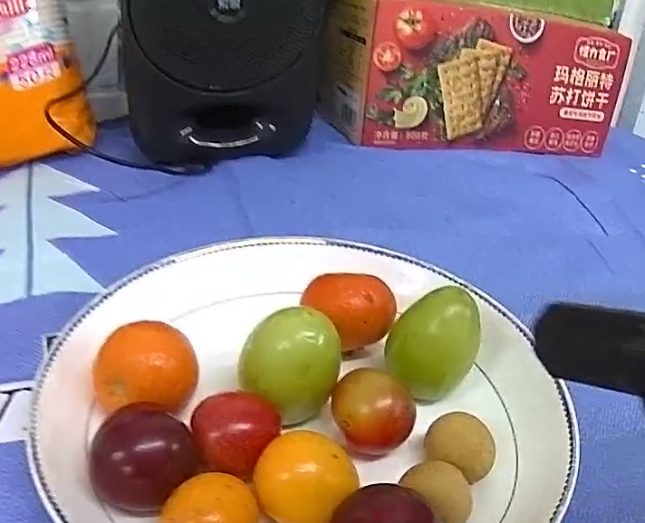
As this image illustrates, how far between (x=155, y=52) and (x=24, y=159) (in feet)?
0.376

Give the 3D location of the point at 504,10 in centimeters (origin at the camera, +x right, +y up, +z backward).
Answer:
(12.7, 18.5, -45.1)

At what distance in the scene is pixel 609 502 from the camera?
0.230 m

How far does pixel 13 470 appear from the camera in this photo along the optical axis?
0.217 metres

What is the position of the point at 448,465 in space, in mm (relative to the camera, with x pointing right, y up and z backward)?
(42, -67, -214)

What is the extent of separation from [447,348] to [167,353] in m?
0.104

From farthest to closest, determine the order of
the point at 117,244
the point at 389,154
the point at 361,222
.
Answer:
the point at 389,154 → the point at 361,222 → the point at 117,244

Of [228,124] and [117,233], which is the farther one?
[228,124]

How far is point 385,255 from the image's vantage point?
31.6 cm

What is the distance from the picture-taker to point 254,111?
42.9 centimetres

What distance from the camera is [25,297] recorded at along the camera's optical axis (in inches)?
12.01

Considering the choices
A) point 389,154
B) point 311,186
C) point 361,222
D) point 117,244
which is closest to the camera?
point 117,244

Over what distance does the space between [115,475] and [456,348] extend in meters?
0.133

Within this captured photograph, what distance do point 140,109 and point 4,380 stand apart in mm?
211

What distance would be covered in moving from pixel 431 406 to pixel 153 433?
116mm

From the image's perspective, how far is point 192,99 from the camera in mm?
407

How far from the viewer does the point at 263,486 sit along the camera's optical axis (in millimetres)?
197

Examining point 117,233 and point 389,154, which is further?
point 389,154

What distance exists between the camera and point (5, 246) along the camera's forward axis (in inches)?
13.38

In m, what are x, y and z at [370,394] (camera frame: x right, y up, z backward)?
(0.017, -0.046, -0.231)

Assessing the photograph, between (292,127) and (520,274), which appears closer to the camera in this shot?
(520,274)

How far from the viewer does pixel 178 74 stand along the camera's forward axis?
1.300ft

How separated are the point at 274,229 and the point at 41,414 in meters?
0.181
